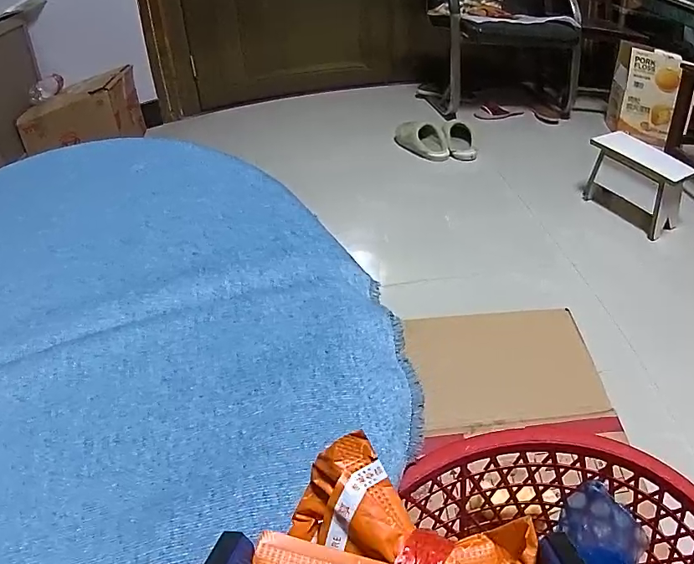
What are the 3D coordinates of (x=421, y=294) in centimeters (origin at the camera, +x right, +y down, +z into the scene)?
(17.7, 2.9, 122.3)

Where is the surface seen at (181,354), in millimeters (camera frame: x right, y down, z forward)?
(-85, 34, 254)

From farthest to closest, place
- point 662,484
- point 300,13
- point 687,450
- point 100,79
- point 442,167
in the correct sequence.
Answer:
1. point 300,13
2. point 100,79
3. point 442,167
4. point 687,450
5. point 662,484

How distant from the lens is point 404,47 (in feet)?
8.020

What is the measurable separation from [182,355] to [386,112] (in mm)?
2120

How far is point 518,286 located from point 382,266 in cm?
34.5

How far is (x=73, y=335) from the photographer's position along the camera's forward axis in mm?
276

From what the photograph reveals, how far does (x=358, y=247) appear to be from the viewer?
1.400m

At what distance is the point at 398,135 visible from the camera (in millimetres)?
1888

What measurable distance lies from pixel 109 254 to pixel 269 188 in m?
0.127

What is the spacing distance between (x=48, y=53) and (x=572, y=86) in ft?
7.855

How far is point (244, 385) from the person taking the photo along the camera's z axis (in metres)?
0.232

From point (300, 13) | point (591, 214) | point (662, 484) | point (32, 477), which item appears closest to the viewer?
point (32, 477)

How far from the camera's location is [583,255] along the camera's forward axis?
1310 mm

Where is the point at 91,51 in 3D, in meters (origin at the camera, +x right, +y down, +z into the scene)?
(-1.216, -1.184, 2.101)

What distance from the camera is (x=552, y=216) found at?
57.78 inches

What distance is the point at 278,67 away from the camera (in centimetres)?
241.8

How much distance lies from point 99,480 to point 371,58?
2590 millimetres

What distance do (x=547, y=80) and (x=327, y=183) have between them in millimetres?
1418

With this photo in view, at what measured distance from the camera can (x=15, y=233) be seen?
407 mm

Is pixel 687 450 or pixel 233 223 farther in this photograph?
pixel 687 450

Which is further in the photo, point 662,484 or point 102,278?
point 102,278

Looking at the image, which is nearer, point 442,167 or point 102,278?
point 102,278
